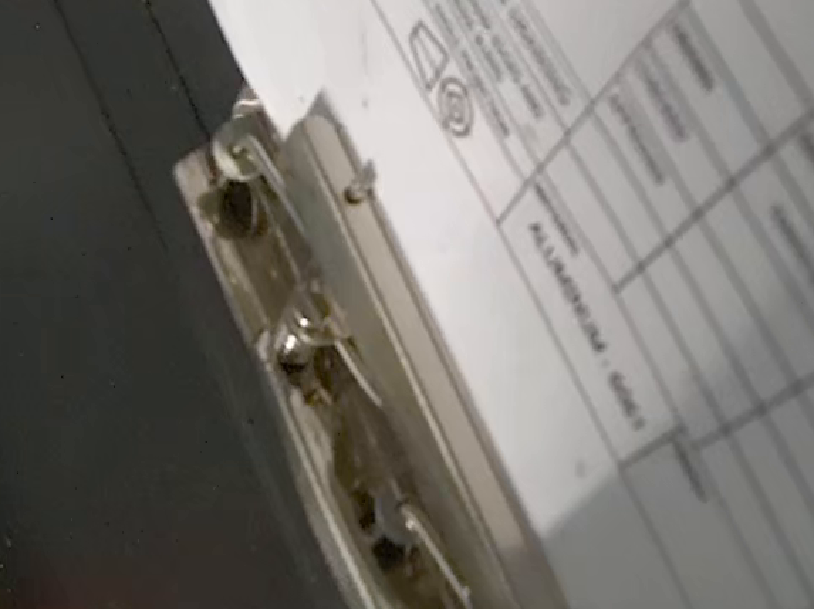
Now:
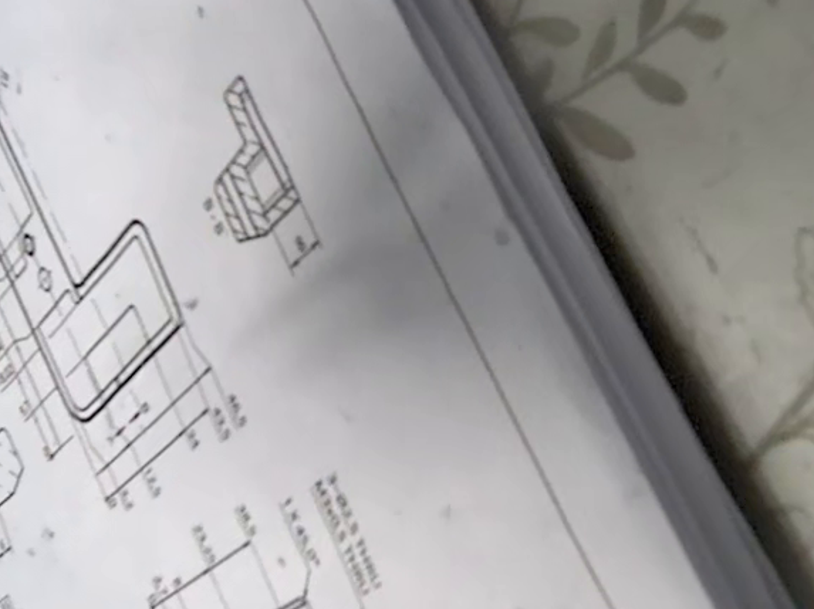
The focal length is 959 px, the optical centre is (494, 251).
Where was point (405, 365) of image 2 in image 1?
out of view
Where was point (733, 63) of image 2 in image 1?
out of view
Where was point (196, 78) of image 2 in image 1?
out of view
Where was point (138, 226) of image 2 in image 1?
out of view
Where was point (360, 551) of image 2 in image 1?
out of view
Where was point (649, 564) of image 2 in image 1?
out of view
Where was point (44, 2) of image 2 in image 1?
out of view
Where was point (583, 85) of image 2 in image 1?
out of view
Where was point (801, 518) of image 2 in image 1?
out of view
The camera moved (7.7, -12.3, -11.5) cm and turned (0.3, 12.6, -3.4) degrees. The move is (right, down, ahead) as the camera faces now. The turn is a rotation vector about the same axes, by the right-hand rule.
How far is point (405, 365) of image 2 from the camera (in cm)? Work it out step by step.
Match in image 1: out of view, so can't triangulate
Estimated depth ≈ 12.5 cm
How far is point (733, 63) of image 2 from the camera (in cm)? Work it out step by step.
Match in image 1: out of view, so can't triangulate
Estimated depth ≈ 9.9 cm
